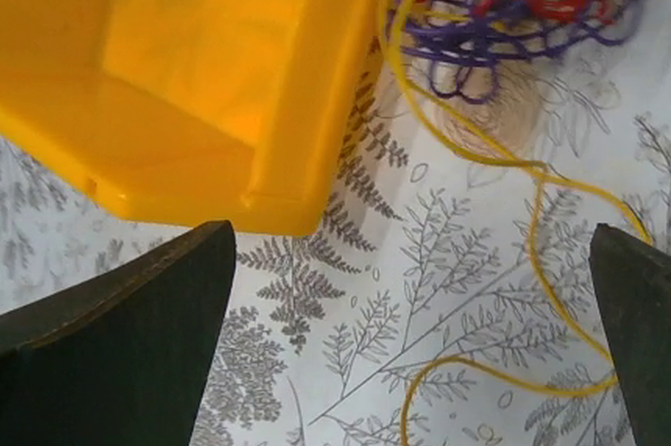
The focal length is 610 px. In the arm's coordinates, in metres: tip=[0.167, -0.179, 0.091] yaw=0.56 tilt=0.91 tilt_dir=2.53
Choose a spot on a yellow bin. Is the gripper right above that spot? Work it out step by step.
Yellow bin: pixel (136, 21)
Spot straight below the gripper: (511, 205)
Offset right in the picture: about -0.188 m
Offset up in the picture: about 0.077 m
Picture right, in the arm's axes = (cos(yaw), sin(yaw)) = (cos(0.56), sin(0.56)) = (0.847, 0.531)
Picture up, in the arm's axes = (-sin(yaw), cos(yaw)) = (-0.531, 0.847)
Move = offset right * picture right + offset up * picture up = -0.188 * (0.847, 0.531) + 0.077 * (-0.531, 0.847) = (-0.200, -0.035) m
Goal = tip + move = (0.167, -0.179) + (-0.200, -0.035) = (-0.033, -0.214) m
Length of the move = sqrt((-0.200)^2 + (-0.035)^2) = 0.203 m
Lined up (within 0.02 m)? 0.203 >= 0.02, so no
